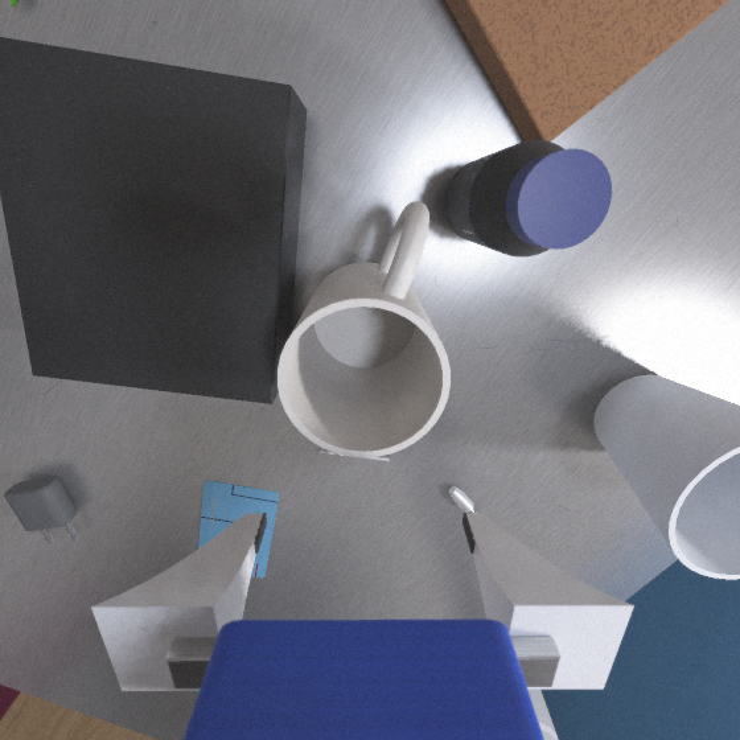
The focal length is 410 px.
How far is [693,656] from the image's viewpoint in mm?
457

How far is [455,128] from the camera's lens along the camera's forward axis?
215mm

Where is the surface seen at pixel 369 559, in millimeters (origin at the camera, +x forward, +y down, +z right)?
(326, 150, -1)

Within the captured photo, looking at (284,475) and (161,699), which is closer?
(284,475)

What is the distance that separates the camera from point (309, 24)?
0.650 ft

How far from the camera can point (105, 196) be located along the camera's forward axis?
180mm

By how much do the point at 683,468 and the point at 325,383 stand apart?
6.90 inches

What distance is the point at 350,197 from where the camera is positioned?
0.227 metres

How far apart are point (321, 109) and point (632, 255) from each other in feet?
0.628

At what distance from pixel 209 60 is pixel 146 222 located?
0.091 meters

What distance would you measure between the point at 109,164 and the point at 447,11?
171 mm

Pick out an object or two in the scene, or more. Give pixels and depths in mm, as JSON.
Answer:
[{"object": "cup", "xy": [671, 459], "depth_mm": 200}, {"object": "plug", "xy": [461, 500], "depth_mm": 294}, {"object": "card", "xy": [230, 508], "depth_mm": 305}, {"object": "box", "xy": [151, 220], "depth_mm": 184}, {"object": "mug", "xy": [368, 354], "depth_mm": 257}, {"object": "bottle", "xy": [529, 198], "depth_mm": 133}]

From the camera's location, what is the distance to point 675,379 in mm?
270

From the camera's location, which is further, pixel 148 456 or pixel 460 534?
pixel 460 534

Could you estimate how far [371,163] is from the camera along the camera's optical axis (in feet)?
0.724

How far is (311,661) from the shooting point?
0.292 feet

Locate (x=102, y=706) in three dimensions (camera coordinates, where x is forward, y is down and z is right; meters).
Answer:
(0.392, 0.319, -0.254)

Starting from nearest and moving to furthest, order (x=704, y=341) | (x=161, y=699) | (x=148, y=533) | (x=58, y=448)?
(x=704, y=341)
(x=58, y=448)
(x=148, y=533)
(x=161, y=699)
